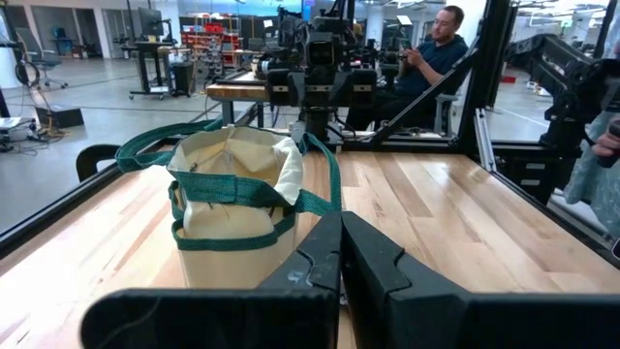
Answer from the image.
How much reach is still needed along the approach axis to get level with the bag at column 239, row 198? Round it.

about 0.10 m

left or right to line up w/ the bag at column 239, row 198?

left

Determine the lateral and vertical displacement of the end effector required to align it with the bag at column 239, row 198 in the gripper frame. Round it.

left 0.06 m, down 0.03 m

